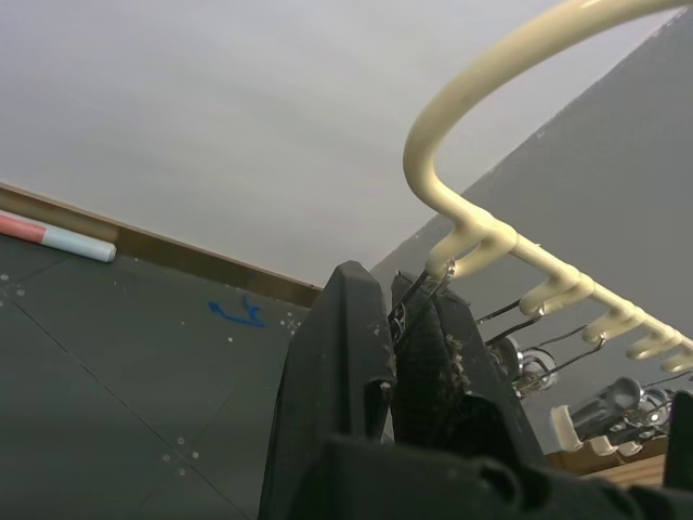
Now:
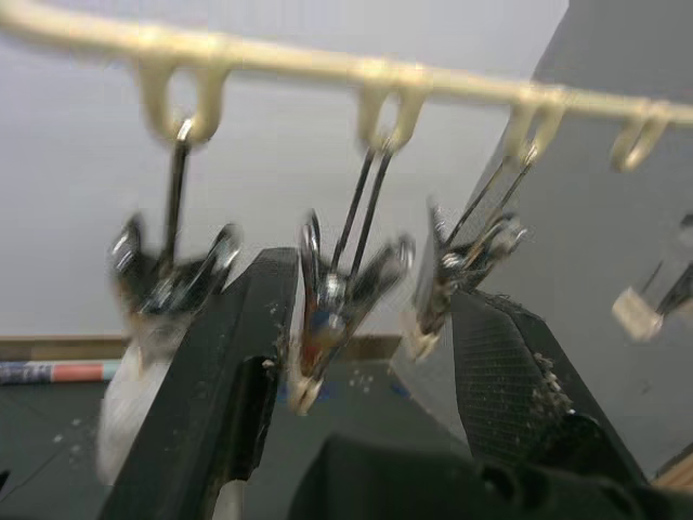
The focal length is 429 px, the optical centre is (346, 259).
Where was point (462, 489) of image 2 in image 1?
on the gripper
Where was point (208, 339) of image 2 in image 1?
on the gripper
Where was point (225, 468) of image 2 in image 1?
on the gripper
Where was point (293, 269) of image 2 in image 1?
on the gripper
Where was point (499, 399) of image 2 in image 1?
on the gripper
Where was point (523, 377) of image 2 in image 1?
on the gripper
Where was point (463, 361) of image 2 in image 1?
on the gripper
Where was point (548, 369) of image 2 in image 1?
on the gripper
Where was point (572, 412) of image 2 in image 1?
on the gripper
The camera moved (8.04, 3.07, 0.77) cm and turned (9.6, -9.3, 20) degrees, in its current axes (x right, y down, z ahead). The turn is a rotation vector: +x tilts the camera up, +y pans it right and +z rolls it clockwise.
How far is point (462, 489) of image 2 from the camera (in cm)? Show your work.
Same point in image 1: it moves with the camera, so can't triangulate
Estimated depth ≈ 5.2 cm
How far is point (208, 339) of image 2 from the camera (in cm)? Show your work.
Same point in image 1: it moves with the camera, so can't triangulate
Estimated depth ≈ 6.8 cm
